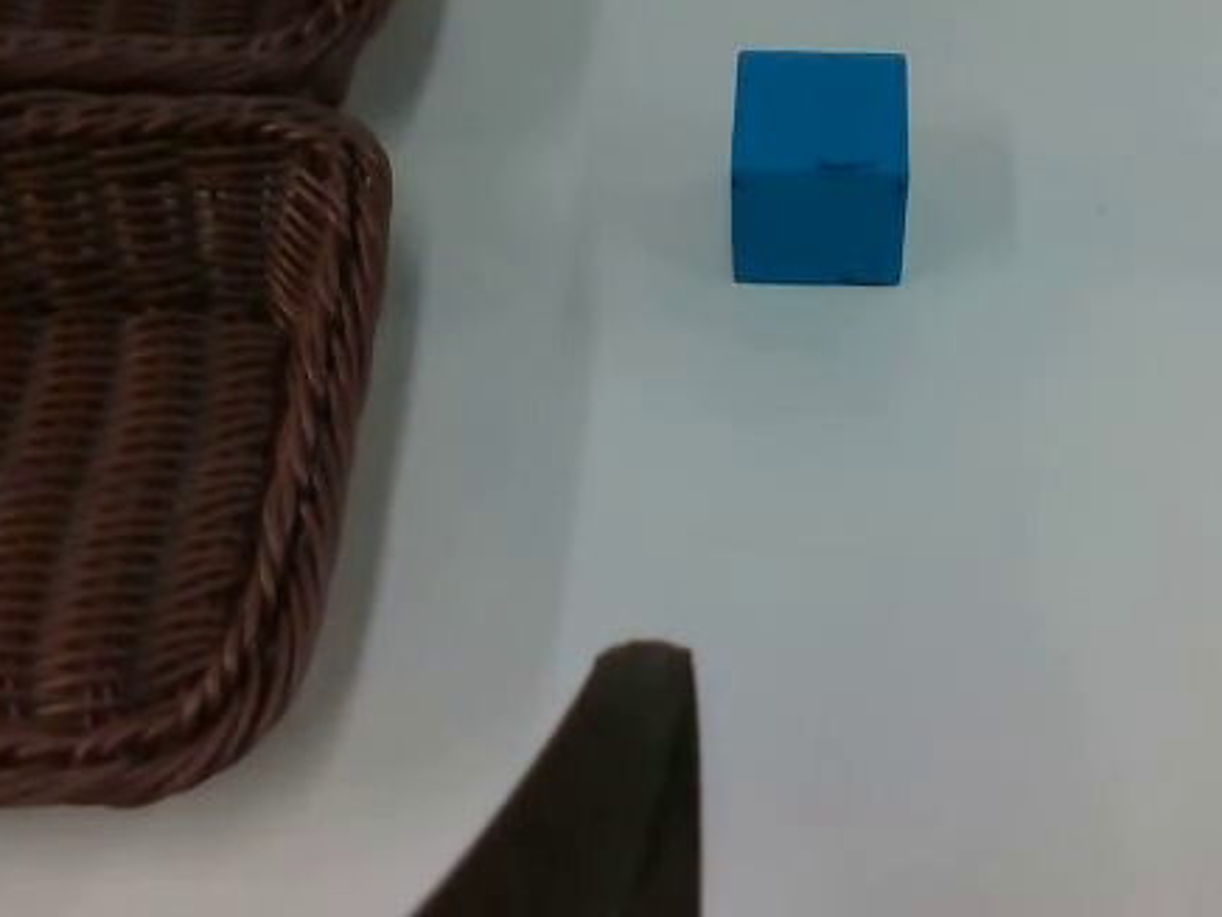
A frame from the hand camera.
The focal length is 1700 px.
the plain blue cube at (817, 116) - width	4.7cm
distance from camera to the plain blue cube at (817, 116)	47.5cm
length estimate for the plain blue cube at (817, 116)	6.6cm
